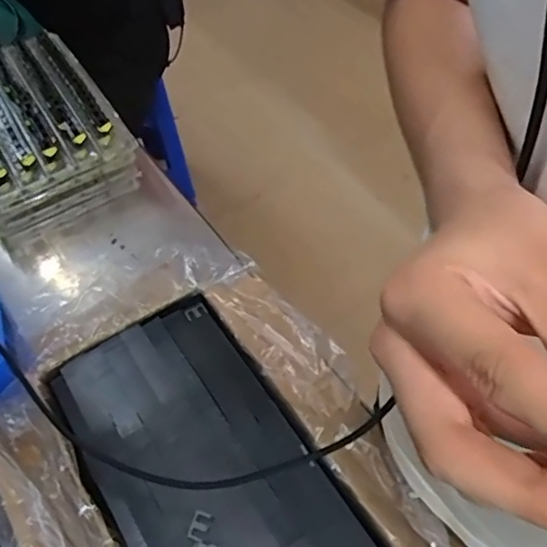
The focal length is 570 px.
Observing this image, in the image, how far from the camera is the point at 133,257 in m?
0.742

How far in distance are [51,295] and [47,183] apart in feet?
0.491

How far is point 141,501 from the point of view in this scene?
0.512 meters

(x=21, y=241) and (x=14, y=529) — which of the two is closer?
(x=14, y=529)

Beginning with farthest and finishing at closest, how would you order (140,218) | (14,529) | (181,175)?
(181,175), (140,218), (14,529)

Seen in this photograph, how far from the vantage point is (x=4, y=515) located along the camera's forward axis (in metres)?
0.497

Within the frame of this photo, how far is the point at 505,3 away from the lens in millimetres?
293

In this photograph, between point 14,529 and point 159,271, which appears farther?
point 159,271

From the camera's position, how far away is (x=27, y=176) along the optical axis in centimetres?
74.0

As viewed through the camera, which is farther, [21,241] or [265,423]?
[21,241]

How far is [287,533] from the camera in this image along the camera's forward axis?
0.514 metres

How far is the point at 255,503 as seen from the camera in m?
0.531

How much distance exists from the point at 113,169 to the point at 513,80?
59.1 centimetres

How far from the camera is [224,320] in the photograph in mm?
619

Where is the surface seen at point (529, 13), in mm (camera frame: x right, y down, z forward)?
(121, -124, 285)

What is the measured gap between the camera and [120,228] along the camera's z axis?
787mm

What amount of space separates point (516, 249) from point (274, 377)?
40.2cm

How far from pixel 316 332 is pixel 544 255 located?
0.486 meters

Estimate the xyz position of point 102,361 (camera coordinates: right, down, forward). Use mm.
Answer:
(-184, 95, 596)

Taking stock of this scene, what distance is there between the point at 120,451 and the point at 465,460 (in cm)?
42.9

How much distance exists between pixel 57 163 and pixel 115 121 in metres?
0.102

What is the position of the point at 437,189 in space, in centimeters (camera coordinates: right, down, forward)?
(8.0, -4.1, 29.0)

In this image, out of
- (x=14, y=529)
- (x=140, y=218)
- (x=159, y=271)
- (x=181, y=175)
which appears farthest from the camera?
(x=181, y=175)
